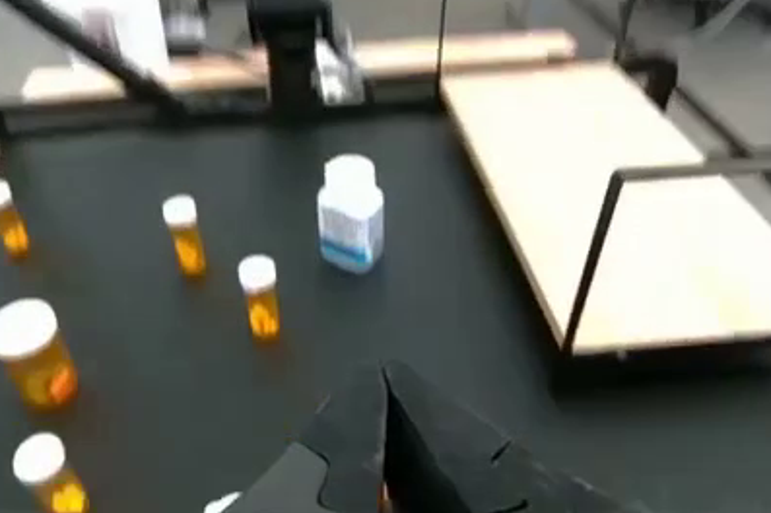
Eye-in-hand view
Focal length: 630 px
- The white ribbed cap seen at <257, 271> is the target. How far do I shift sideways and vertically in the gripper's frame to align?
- left by 5.4 centimetres, down by 10.0 centimetres
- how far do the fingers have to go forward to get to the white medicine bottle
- approximately 39.0 centimetres
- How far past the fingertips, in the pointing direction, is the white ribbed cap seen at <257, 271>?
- approximately 32.9 centimetres
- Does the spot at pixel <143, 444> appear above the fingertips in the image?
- no
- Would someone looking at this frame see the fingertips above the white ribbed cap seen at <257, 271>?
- no
